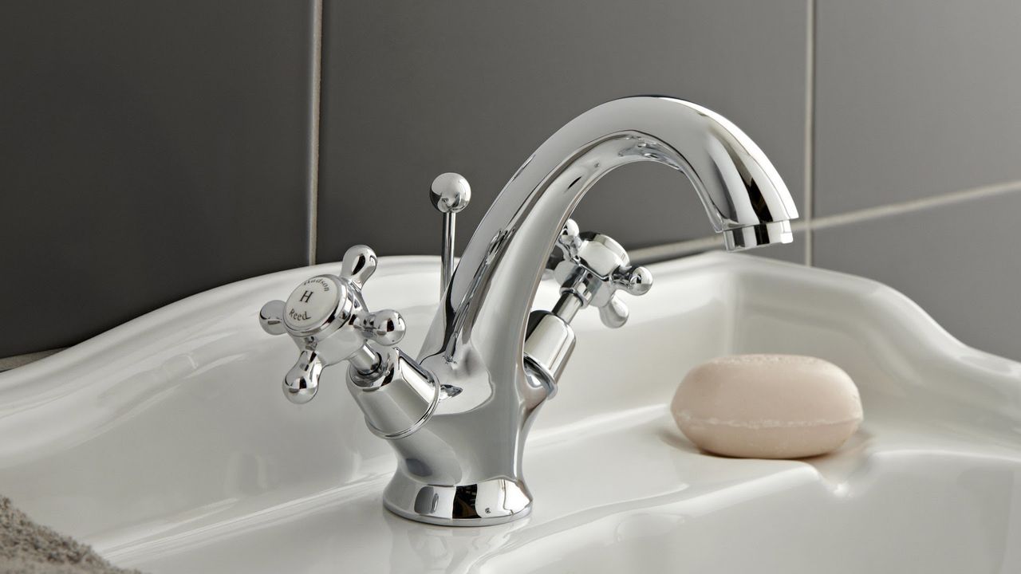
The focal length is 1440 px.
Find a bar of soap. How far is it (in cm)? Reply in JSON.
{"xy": [766, 406], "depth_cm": 61.3}
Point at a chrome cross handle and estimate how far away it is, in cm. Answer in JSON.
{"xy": [577, 293], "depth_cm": 56.8}
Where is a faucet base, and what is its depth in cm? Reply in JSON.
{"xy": [458, 501], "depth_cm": 53.8}
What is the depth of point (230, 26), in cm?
56.6
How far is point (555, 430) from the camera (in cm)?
65.6
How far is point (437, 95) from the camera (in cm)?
64.2
